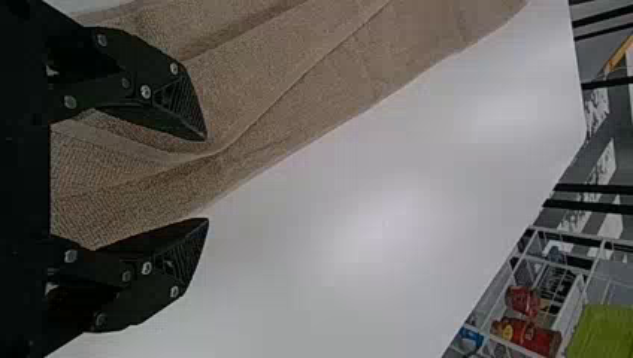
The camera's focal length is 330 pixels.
Prompt: Give me the range from the camera to pixel column 287, row 188. (in inches) Roughly is fine. Use a full sentence.
Response: The distance between the lens and pixel column 287, row 188 is 12 inches.

Prompt: What is the depth value of pixel column 500, row 343 in inches? Roughly is fine. Use a full sentence.
Response: The picture puts pixel column 500, row 343 at a depth of 52 inches.

Prompt: What is the depth value of pixel column 351, row 140 in inches? Roughly is fine. Use a full sentence.
Response: Pixel column 351, row 140 is at a depth of 14 inches.

Prompt: I'd like to know which is nearer the camera: pixel column 372, row 306 or pixel column 438, row 194. Use a full sentence.
Response: Between pixel column 372, row 306 and pixel column 438, row 194, the lens is nearest to pixel column 372, row 306.

Prompt: How far away from the viewer does pixel column 291, row 194 sit in inches? Roughly is fine. Use a full sentence.
Response: Judging by eye, pixel column 291, row 194 is 12 inches from the camera.

Prompt: I need to know: is pixel column 215, row 194 over 6.9 inches from the camera? Write 1 for yes and 0 for no.
Response: 1

